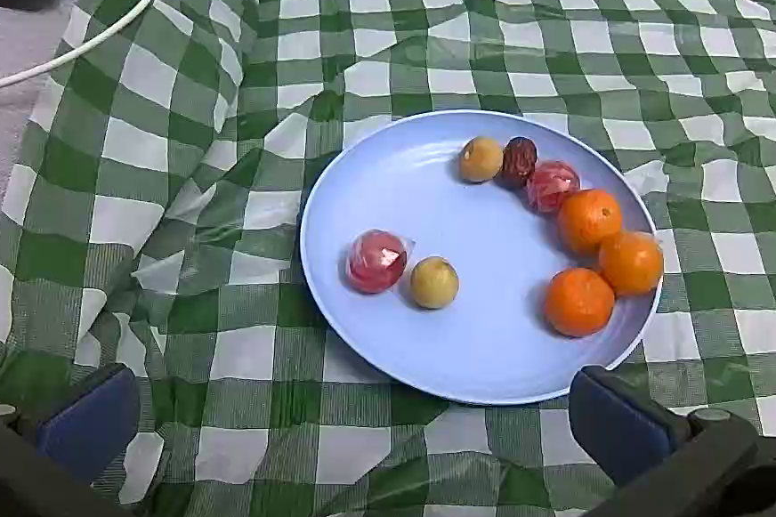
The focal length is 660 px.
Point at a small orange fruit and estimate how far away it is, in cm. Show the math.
Position in the image: (633, 261)
Endpoints: (630, 232), (630, 294)
Span in pixels = 294 - 232 = 62 px
Real span ~ 3.2 cm
Depth = focal length * real span / span in pixels = 660 * 3.2 / 62 = 34.1 cm
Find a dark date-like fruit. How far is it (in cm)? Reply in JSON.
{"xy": [519, 160], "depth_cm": 39.1}
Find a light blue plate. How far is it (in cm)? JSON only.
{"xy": [489, 349], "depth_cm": 32.9}
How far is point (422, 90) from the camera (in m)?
0.47
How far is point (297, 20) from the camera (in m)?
0.52
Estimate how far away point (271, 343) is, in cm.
33.3
